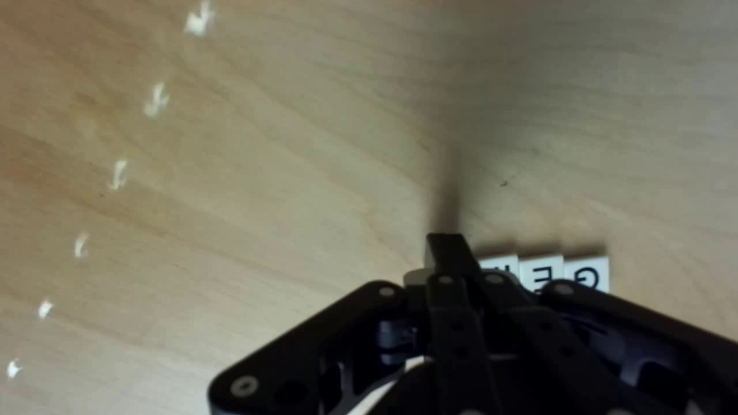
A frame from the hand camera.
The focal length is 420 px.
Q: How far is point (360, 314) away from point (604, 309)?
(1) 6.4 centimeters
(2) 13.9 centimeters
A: (1)
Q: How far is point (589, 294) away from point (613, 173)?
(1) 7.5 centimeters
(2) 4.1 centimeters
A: (1)
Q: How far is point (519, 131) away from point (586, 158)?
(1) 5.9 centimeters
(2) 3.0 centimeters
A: (2)
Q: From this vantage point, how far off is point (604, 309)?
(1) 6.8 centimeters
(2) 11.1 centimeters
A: (2)
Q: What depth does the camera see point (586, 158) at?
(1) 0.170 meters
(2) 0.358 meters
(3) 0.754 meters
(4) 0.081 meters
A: (1)
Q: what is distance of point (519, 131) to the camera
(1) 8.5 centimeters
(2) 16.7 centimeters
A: (2)
